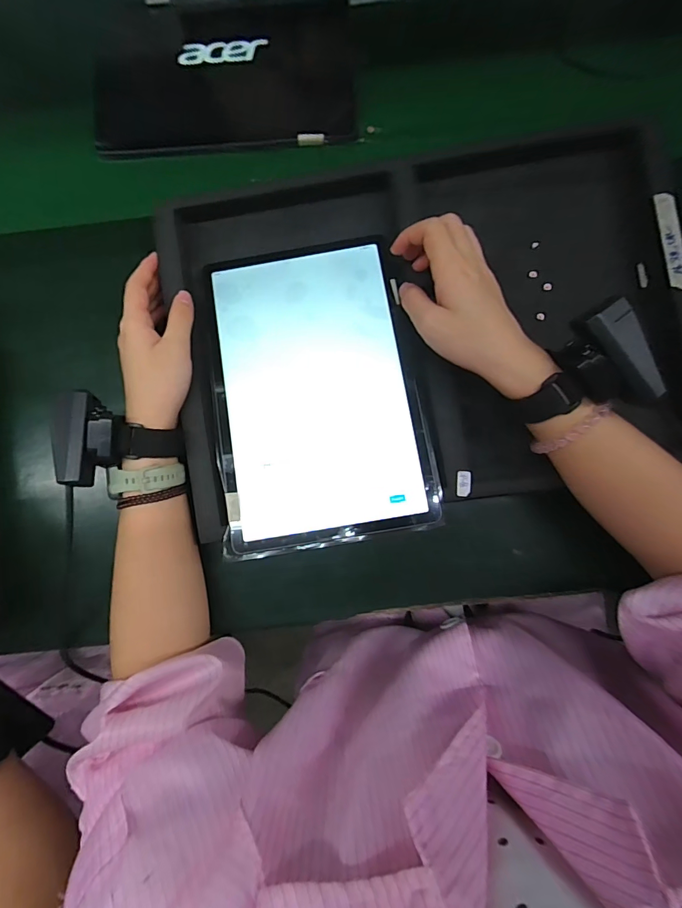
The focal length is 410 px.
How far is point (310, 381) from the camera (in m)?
0.341
